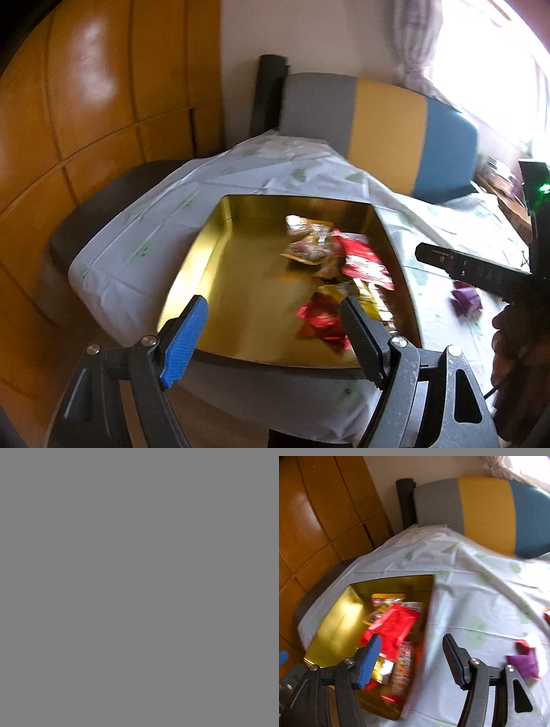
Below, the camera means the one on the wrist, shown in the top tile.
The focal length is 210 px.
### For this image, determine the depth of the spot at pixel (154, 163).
roughly 70.1 cm

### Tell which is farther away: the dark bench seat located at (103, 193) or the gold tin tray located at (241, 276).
the dark bench seat

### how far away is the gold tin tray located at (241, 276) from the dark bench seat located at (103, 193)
roughly 62.5 cm

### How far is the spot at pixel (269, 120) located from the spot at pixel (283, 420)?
roughly 123.5 cm

